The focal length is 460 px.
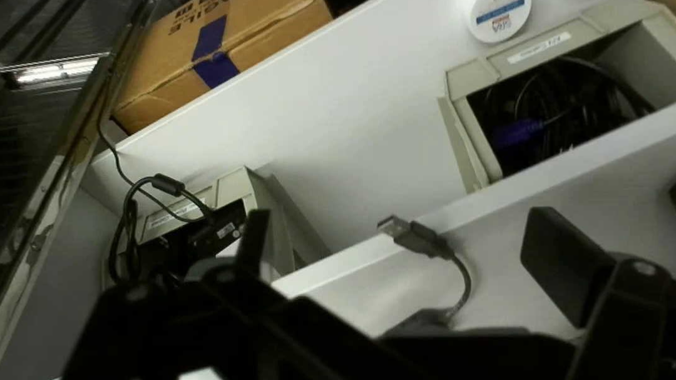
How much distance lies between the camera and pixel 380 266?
0.27m

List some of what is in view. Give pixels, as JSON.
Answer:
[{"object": "purple plug", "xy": [519, 131]}]

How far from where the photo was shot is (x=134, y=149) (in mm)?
579

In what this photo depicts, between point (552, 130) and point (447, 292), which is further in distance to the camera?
point (552, 130)

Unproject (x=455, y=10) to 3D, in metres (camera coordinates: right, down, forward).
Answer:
(0.131, -0.200, 0.518)

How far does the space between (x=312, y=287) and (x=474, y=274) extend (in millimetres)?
103

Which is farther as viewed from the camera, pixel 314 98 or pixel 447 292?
pixel 314 98

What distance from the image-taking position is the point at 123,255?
533mm

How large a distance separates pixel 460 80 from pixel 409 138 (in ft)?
0.38

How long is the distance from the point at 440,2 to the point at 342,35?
0.11 meters

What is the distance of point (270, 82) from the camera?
0.55m

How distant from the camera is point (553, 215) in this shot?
0.15 m

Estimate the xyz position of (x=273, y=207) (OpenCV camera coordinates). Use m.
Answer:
(-0.084, 0.022, 0.593)

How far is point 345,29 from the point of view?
1.722 ft

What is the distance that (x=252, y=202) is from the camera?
50.8 cm

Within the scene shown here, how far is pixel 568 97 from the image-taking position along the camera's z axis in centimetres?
53.1

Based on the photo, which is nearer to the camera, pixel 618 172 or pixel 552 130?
pixel 618 172

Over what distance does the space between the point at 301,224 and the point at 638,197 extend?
0.48m
